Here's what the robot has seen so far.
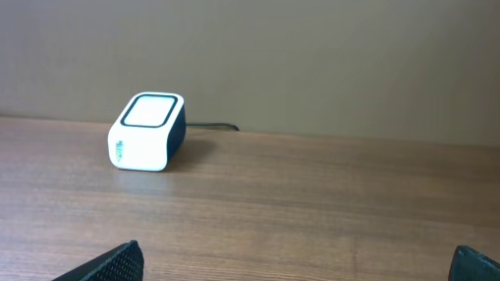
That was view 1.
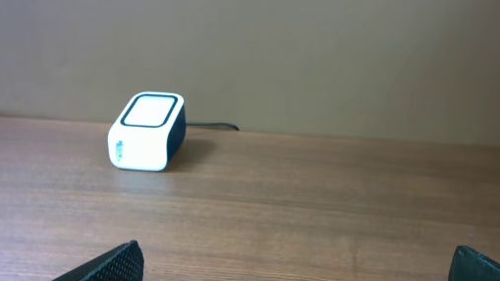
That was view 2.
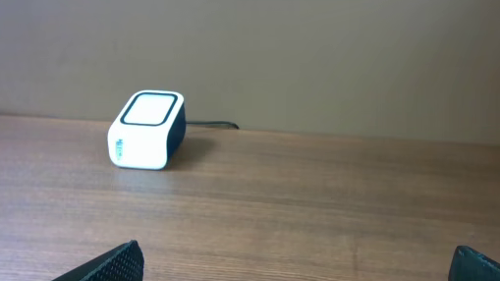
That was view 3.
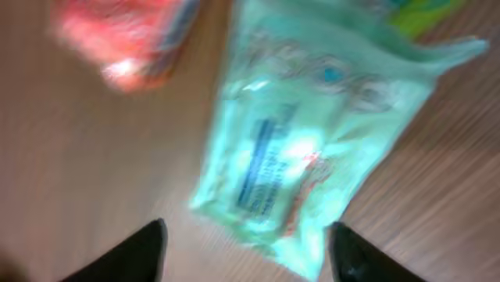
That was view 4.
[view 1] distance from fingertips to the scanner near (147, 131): 44 cm
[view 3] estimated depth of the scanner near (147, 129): 47 cm
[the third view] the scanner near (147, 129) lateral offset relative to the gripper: left by 22 cm
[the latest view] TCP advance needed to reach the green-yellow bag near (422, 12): 4 cm
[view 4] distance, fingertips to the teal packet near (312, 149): 4 cm
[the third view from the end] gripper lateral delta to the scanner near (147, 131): left by 22 cm
